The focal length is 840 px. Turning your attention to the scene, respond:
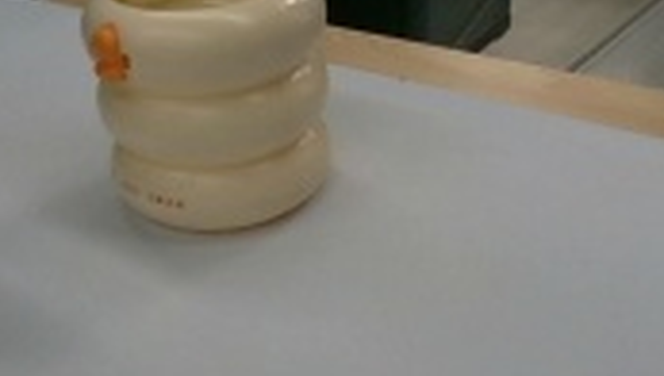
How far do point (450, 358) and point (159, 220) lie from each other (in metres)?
0.149

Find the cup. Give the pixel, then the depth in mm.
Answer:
(213, 94), 334 mm

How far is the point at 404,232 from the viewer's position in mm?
366

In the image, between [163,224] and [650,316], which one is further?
[163,224]

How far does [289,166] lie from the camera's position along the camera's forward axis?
36.6 cm

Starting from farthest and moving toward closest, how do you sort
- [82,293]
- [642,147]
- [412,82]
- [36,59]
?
[36,59] → [412,82] → [642,147] → [82,293]

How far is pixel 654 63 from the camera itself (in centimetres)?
226.2

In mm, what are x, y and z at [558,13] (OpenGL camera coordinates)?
(675, 518, -2613)

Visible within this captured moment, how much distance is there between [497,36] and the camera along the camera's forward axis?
2280 millimetres

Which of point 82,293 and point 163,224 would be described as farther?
point 163,224

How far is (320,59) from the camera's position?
0.369 metres

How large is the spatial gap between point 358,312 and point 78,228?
0.143 meters

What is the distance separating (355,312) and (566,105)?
25.0cm

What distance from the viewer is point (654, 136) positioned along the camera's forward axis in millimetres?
475

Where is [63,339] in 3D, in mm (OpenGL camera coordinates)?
(-103, -58, -311)

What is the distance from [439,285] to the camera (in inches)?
13.08

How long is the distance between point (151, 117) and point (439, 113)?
18.0 cm

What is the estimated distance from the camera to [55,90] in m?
0.511
